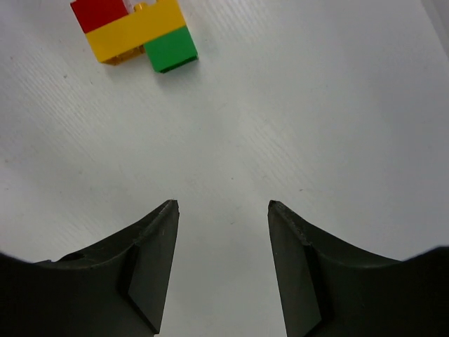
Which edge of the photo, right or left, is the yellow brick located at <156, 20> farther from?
Right
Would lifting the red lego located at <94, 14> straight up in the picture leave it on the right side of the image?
No
